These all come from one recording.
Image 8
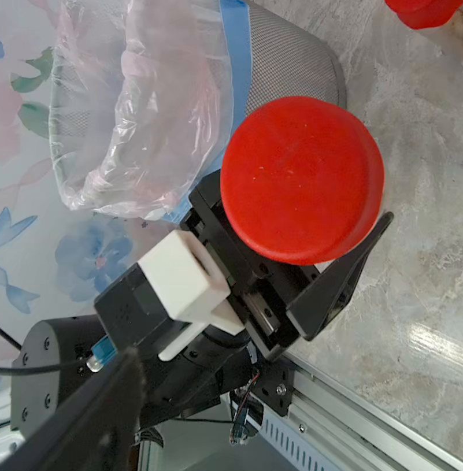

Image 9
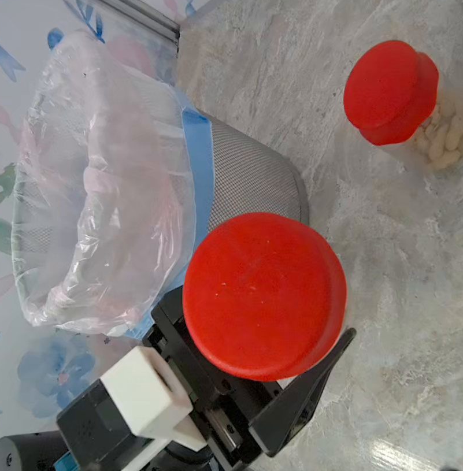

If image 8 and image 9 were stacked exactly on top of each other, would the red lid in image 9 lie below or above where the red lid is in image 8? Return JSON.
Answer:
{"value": "below"}
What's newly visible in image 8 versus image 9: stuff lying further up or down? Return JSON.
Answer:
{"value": "down"}
